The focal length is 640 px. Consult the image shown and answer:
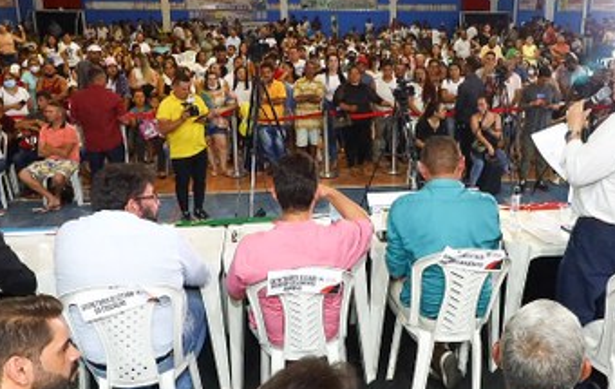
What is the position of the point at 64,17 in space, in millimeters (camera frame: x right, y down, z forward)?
(-7307, -5337, 20718)

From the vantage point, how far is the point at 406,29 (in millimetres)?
21126

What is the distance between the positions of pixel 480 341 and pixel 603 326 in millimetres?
661

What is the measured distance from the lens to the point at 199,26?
18.8 metres

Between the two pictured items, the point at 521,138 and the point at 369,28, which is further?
the point at 369,28

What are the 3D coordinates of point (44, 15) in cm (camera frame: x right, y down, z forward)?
(-779, -530, 2045)

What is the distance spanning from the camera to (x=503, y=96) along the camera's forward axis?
8.27 m

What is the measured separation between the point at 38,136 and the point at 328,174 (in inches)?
129

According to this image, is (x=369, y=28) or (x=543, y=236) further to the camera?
(x=369, y=28)

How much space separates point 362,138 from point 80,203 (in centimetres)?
354

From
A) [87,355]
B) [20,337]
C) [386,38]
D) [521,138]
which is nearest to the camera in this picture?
[20,337]

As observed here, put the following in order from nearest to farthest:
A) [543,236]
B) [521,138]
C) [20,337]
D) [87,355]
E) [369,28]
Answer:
[20,337] → [87,355] → [543,236] → [521,138] → [369,28]

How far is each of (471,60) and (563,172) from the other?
5.40 m

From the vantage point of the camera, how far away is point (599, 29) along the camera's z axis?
51.6 feet

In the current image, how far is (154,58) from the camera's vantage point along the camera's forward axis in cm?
1156

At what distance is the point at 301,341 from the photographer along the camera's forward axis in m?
2.90

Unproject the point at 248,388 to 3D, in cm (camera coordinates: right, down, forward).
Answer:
(-32, 109, 353)

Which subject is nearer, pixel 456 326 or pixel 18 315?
pixel 18 315

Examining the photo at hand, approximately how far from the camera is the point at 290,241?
2.83 m

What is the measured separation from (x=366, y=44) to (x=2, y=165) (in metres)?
11.7

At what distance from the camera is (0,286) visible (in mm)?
2906

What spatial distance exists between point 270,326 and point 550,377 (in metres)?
1.66

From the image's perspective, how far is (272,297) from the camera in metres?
2.83
